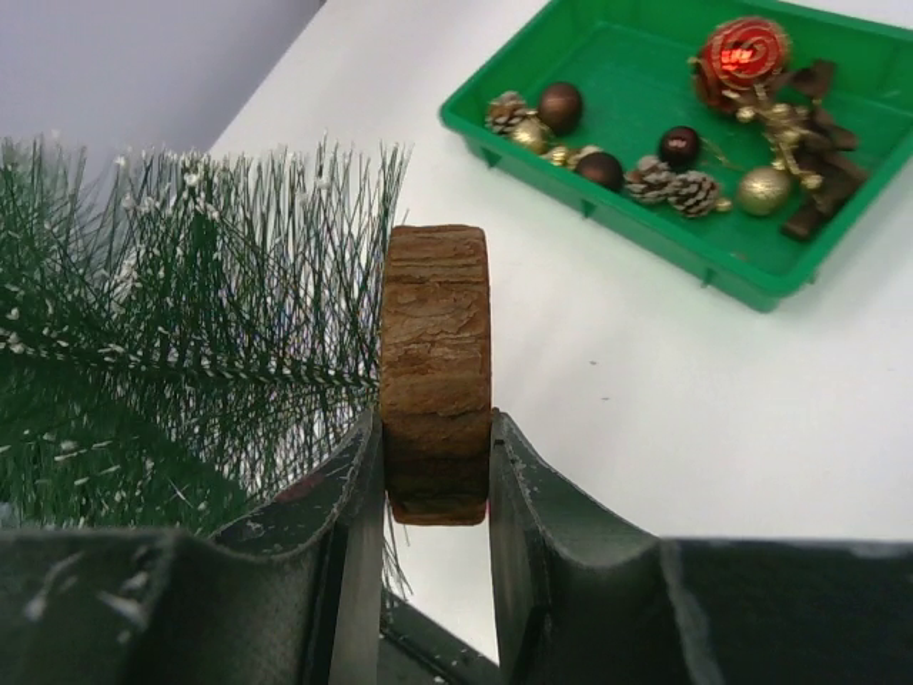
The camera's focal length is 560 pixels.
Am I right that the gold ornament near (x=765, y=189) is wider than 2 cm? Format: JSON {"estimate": true}
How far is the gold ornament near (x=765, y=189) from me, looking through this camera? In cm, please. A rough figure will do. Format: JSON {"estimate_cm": 44}
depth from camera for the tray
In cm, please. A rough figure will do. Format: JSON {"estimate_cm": 59}
